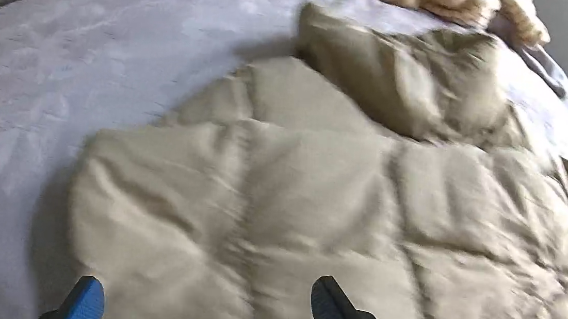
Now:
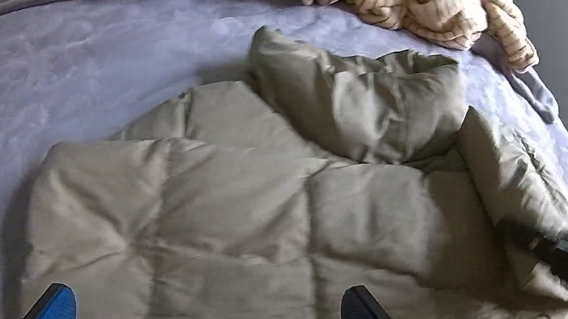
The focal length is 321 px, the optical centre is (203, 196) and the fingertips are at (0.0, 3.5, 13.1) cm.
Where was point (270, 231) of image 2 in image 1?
[364, 223]
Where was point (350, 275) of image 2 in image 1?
[443, 262]
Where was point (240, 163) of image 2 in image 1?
[321, 147]
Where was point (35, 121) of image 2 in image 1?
[55, 114]
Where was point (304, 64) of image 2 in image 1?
[362, 39]
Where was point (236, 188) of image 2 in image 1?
[324, 176]
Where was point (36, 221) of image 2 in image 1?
[84, 231]
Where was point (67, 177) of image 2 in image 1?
[119, 173]
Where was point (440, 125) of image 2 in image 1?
[489, 102]
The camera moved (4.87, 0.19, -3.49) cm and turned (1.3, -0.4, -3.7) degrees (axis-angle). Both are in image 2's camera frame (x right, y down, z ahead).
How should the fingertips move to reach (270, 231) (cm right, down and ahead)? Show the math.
Same point in image 1: (364, 223)
Lens distortion: too large to triangulate
Depth by eye ~ 19.6 cm
Right of the camera = (x - centre x) * depth / focal length = (270 - 203) * 19.6 / 321 = 4.1 cm
Down from the camera = (y - centre y) * depth / focal length = (231 - 196) * 19.6 / 321 = 2.1 cm
From the fingertips = (right, down, depth) - fingertips = (4.1, 2.1, 19.6) - (0.0, 3.5, 13.1) = (4.1, -1.4, 6.5) cm
Between the fingers? no
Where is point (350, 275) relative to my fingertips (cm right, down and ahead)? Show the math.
Same point in image 1: (443, 262)
Lens distortion: too large to triangulate
Depth by eye ~ 17.9 cm
Right of the camera ~ 9.0 cm
Down from the camera ~ 4.8 cm
From the fingertips = (right, down, depth) - fingertips = (9.0, 4.8, 17.9) - (0.0, 3.5, 13.1) = (9.0, 1.3, 4.8) cm
Between the fingers? no
